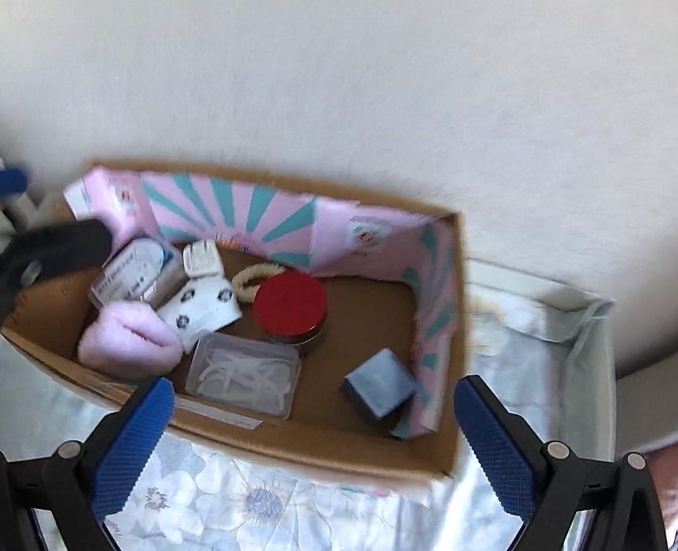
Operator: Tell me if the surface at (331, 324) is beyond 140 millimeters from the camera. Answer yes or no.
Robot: Yes.
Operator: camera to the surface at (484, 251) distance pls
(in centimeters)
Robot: About 27 centimeters.
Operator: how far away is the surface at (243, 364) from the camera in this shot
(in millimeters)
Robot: About 235 millimeters.
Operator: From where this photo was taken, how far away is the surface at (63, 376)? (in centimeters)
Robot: About 14 centimeters.
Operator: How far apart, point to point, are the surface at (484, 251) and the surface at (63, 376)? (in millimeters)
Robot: About 319 millimeters.
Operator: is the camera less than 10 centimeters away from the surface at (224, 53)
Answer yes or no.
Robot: No.
